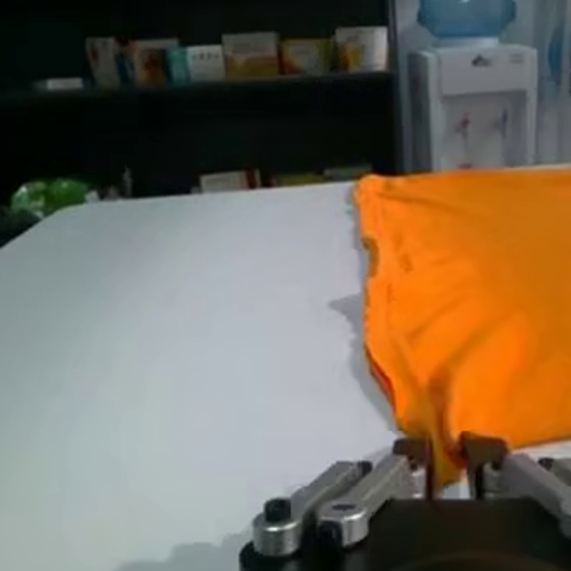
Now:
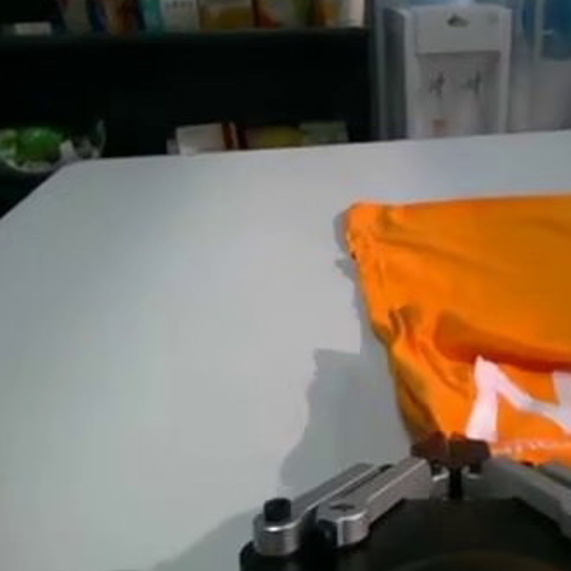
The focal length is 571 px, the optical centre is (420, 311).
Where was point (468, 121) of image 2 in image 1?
[494, 163]
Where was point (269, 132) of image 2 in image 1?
[293, 179]
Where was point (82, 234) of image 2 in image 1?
[57, 281]
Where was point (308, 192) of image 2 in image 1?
[316, 231]
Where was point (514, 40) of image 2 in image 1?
[541, 79]
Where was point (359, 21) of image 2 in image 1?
[382, 65]
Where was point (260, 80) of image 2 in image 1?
[285, 127]
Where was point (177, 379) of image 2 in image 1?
[122, 466]
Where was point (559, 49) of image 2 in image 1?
out of view
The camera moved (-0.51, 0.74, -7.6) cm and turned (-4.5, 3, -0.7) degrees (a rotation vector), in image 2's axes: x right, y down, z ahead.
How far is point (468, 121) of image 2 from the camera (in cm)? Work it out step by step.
In image 1: (494, 163)
Lens distortion: small
Without the rotation = (494, 163) rotated by (4.5, -3, 0.7) degrees = (467, 116)
Parallax in y = 116 − 121 = -5 px, too small to triangulate
Estimated depth ≈ 165.4 cm
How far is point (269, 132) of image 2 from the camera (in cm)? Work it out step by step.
In image 1: (293, 179)
Lens distortion: small
Without the rotation = (293, 179) rotated by (4.5, -3, 0.7) degrees = (260, 127)
Parallax in x = 260 − 269 = -9 px, too small to triangulate
Estimated depth ≈ 181.6 cm
